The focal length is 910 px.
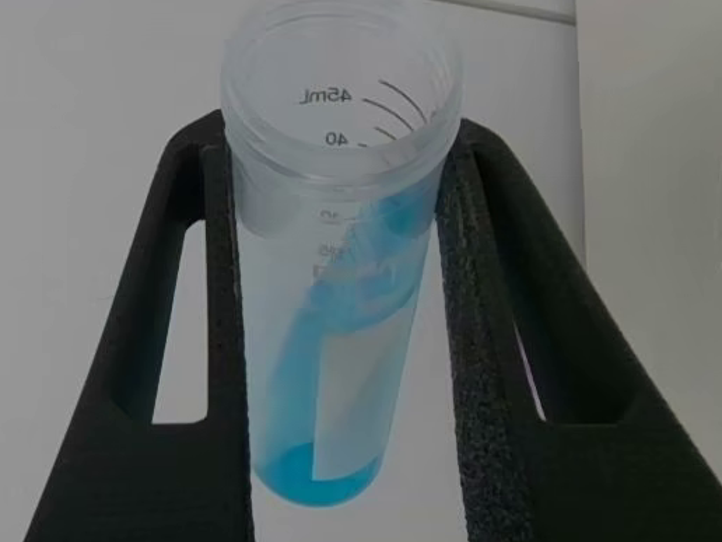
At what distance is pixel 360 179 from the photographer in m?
0.111

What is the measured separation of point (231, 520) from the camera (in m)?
0.073

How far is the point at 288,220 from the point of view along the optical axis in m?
0.118

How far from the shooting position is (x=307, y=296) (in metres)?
0.129

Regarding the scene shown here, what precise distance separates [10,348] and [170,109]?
0.124 m

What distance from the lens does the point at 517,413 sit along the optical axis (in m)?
0.083

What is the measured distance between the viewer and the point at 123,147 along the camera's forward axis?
38.5 centimetres

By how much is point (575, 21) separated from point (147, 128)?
0.747 feet

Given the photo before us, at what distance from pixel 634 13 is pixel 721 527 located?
0.384 meters

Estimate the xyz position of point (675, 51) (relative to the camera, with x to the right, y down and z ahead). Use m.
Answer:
(0.131, -0.094, 0.390)

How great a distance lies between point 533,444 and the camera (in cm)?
8.0

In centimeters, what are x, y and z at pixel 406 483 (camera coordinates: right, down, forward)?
(1.8, 8.9, 39.8)

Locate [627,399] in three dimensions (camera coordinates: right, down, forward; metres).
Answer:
(0.023, 0.011, 0.085)

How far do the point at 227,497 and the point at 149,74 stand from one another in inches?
13.66

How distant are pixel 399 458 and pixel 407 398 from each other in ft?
0.084

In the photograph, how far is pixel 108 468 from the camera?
0.076 m

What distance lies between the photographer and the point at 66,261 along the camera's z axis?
0.368 m

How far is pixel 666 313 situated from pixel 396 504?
137 millimetres

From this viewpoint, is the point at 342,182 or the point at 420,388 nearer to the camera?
the point at 342,182

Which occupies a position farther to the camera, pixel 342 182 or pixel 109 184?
pixel 109 184
